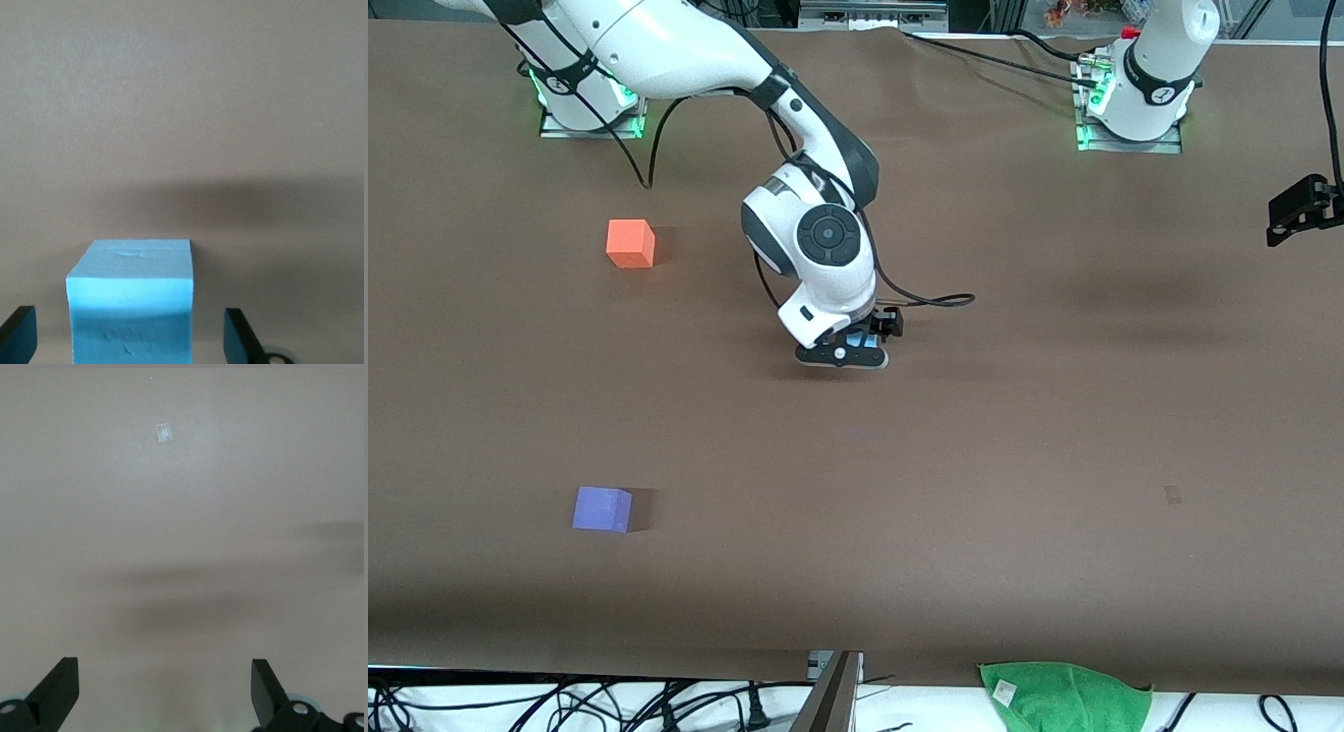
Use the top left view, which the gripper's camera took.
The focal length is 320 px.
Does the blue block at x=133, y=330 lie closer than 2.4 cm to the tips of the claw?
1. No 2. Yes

2

